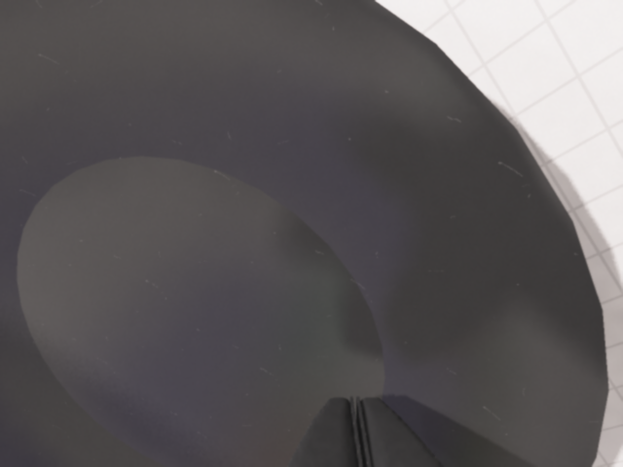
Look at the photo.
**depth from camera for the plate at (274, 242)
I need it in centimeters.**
11.6 cm

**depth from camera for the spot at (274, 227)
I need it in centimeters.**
11.4 cm

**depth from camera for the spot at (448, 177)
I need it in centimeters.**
8.3 cm

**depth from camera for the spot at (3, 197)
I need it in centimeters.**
13.1 cm

